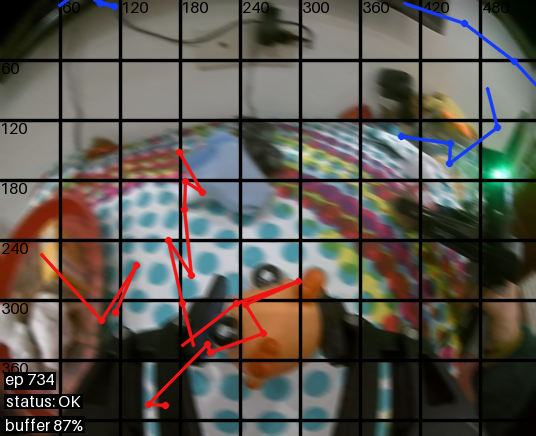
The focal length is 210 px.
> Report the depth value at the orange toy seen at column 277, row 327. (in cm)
7.2
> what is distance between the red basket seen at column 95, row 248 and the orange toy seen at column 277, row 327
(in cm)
19.1
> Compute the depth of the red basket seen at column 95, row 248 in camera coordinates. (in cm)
15.1
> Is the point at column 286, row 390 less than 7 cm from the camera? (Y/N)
N
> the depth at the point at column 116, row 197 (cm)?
23.9
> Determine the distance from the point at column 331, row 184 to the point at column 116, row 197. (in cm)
30.9
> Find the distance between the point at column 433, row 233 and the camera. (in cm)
14.9
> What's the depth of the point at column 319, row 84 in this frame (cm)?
33.9
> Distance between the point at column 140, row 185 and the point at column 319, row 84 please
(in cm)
38.1
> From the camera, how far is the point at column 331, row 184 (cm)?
27.3
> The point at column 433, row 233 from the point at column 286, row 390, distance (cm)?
19.1
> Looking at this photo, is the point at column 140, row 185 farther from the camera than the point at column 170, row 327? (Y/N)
Y
